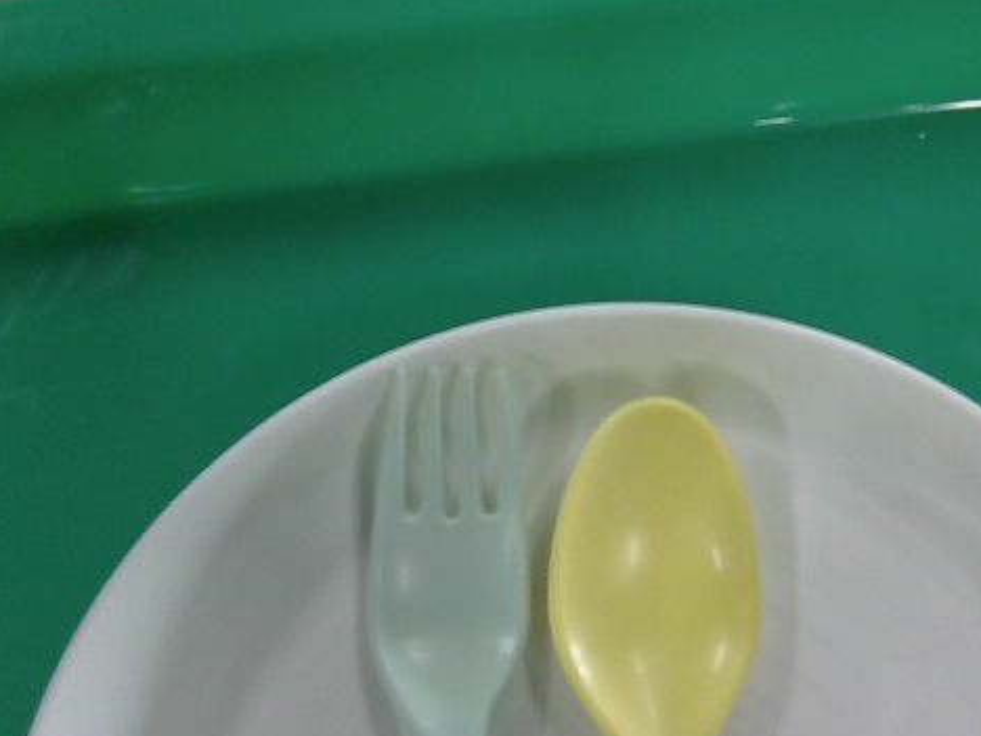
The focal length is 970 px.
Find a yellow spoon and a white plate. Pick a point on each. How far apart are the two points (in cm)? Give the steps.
Yellow spoon: at (655, 583), depth ≈ 15.0 cm
White plate: at (933, 709), depth ≈ 15.5 cm
Gap across the image ≈ 4.9 cm
Depth gap = 15.5 - 15.0 = 0.5 cm
Straight-line distance = sqrt(gap across the image^2 + depth gap^2) = sqrt(4.9^2 + 0.5^2) = 4.9 cm
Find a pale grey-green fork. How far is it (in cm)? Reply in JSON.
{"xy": [445, 607], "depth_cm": 15.2}
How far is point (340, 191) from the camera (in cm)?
16.7
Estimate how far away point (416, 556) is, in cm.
15.2
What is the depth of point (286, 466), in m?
0.152
